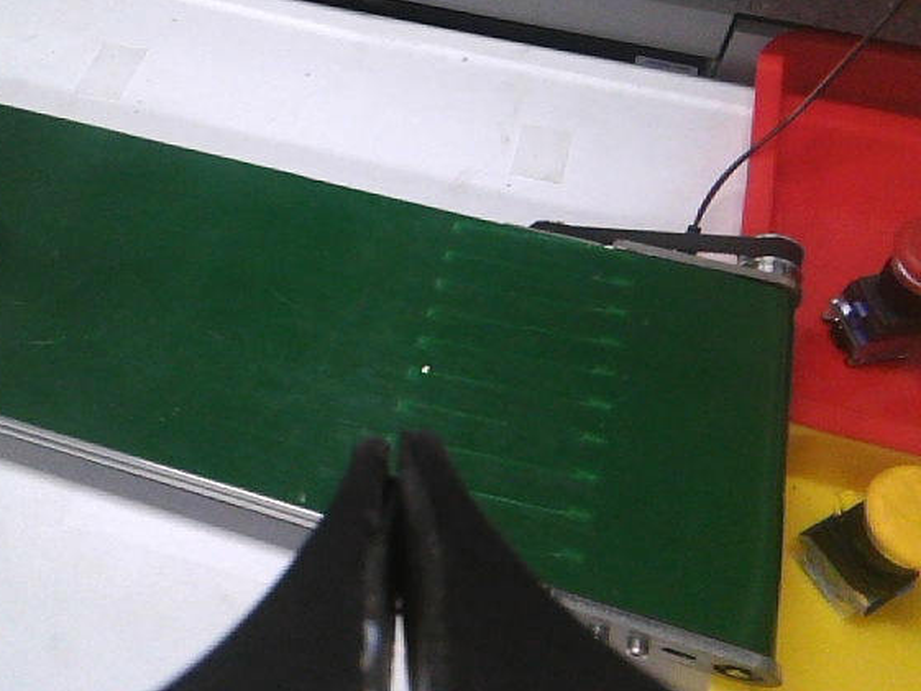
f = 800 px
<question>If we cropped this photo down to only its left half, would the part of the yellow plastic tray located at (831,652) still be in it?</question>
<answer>no</answer>
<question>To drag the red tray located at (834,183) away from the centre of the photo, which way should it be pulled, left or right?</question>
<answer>right</answer>
